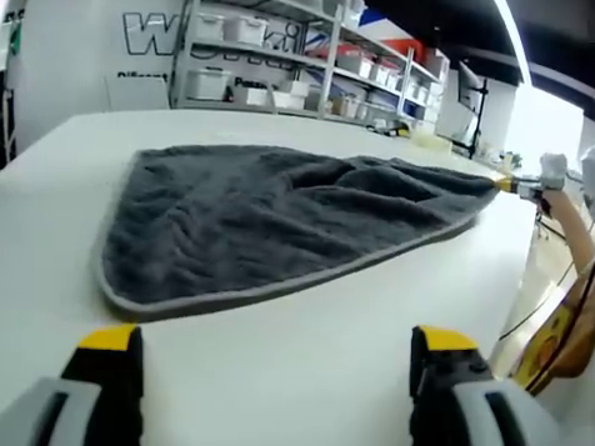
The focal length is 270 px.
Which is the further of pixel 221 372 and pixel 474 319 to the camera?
pixel 474 319

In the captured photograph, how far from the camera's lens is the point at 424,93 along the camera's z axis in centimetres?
423.3

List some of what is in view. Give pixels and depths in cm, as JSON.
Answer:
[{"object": "grey towel", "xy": [270, 223], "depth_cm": 23.6}, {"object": "white desk", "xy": [270, 410], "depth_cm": 10.1}]

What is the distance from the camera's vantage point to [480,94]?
1.773m

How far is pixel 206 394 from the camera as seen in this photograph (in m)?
0.102

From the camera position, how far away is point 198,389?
0.103 meters

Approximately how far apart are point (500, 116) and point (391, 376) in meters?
6.619

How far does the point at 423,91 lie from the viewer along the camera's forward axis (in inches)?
164.29

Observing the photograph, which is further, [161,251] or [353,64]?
[353,64]

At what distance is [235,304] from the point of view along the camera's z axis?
0.527ft

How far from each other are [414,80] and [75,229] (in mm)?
5250

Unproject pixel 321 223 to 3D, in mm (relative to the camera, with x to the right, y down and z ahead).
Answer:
(24, 0, 260)

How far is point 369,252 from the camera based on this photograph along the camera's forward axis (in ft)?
0.768

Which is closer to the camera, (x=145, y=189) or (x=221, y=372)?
(x=221, y=372)

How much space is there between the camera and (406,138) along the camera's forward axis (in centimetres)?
155.0

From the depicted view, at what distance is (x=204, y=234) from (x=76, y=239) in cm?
12.1

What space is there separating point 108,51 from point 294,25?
219.5cm

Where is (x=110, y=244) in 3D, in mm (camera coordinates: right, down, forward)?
(-138, 18, 159)
